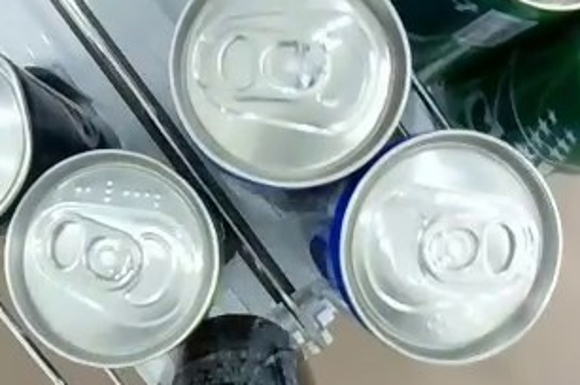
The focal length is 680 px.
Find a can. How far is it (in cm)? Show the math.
Location: (288, 55)
Edges: (172, 41), (405, 100)
Span in pixels = √((405 − 172)² + (100 − 41)²) = 240 px
Physical span ≈ 5.1 cm
Distance from the camera = focal length × physical span / span in pixels = 680 × 5.1 / 240 = 14.4 cm
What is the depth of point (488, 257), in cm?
14.6
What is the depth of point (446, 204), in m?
0.144
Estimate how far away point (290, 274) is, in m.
0.280
